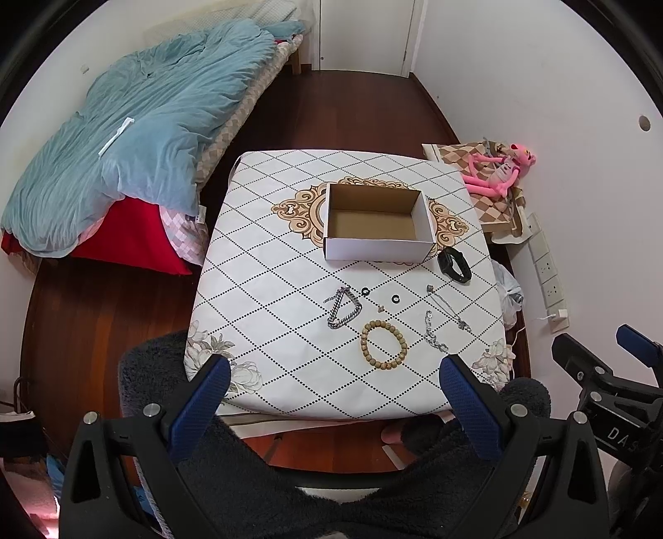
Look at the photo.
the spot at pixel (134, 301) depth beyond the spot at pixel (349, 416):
0.497 m.
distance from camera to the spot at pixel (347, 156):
0.573 m.
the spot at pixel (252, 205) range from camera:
0.499 m.
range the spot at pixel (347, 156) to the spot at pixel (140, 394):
0.648 m.
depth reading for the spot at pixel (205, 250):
0.630 m.
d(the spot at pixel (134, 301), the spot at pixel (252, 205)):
0.806 m.
